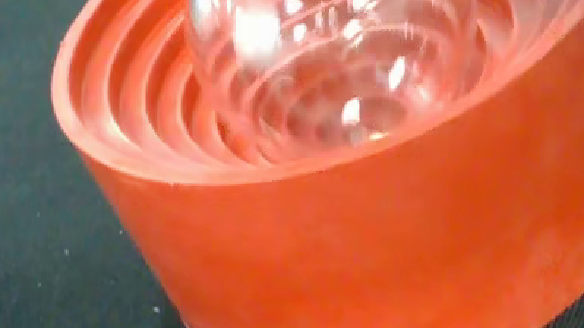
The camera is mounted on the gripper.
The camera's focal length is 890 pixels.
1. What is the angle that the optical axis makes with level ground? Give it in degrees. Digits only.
38
